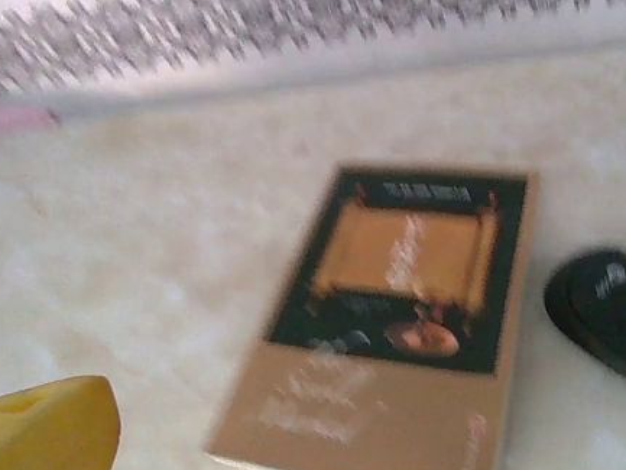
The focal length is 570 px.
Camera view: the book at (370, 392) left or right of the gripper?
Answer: left
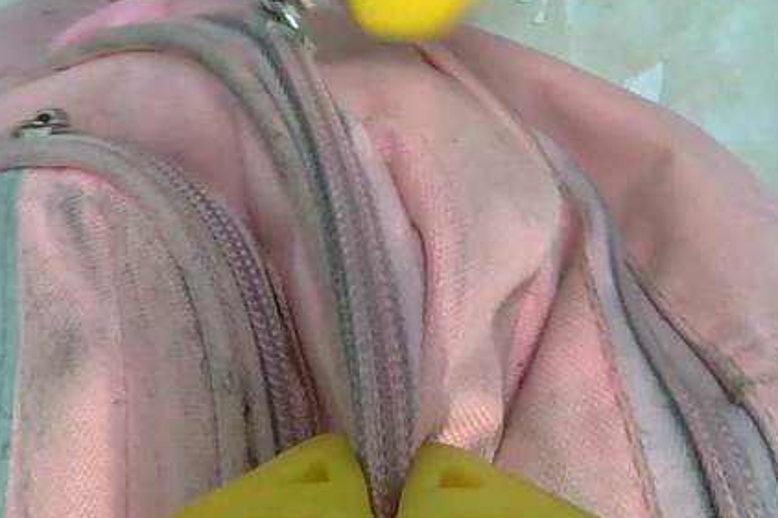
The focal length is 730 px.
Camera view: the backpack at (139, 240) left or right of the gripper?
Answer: left
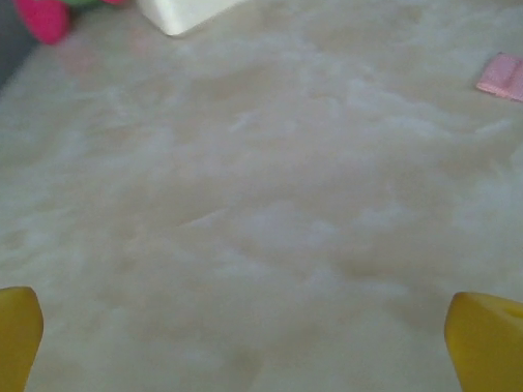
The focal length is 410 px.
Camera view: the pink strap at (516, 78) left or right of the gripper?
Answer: right
